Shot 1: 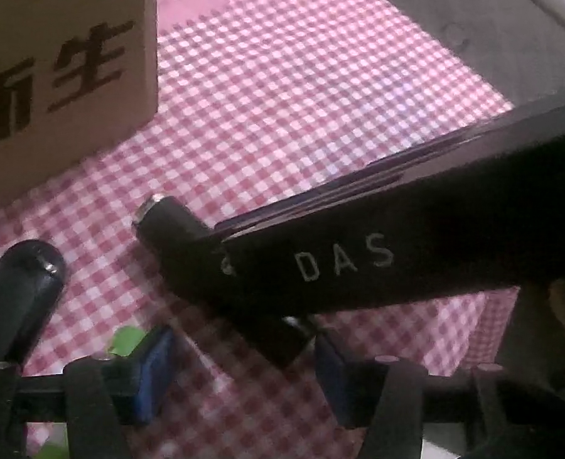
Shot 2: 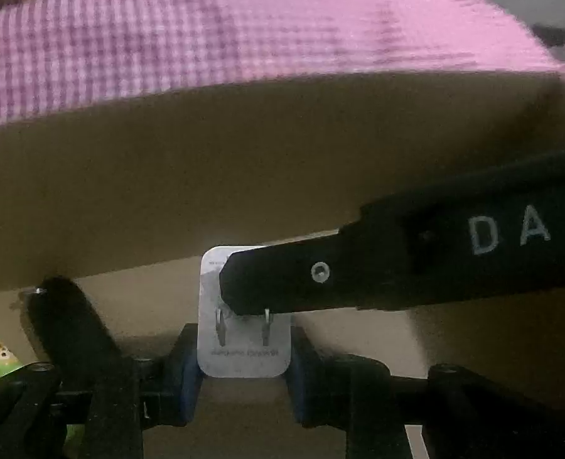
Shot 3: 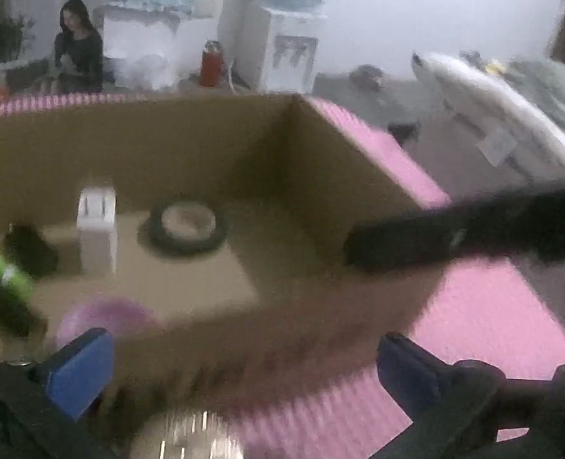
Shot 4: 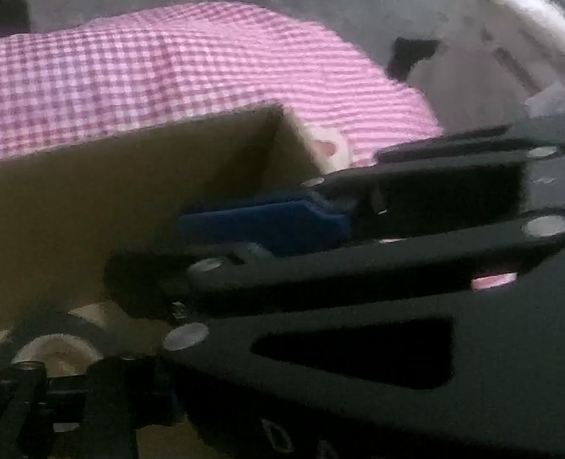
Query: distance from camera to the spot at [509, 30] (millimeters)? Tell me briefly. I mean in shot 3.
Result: 2326 mm from the camera.
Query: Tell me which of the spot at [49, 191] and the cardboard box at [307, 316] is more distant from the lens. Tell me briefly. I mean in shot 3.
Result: The spot at [49, 191], it's more distant.
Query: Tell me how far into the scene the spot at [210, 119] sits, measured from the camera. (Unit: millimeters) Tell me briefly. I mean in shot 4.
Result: Looks like 155 mm.
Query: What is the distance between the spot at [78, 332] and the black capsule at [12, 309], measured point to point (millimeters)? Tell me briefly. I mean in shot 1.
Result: Roughly 27 mm.
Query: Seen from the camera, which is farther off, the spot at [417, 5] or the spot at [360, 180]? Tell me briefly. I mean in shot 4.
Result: The spot at [417, 5] is more distant.
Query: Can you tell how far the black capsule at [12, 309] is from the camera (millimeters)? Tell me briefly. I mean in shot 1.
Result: Approximately 150 mm.
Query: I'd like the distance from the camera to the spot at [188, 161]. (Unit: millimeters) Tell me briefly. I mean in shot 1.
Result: The camera is 210 mm from the spot at [188, 161].
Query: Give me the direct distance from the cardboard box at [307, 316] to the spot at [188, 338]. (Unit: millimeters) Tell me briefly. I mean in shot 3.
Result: It comes to 62 mm.
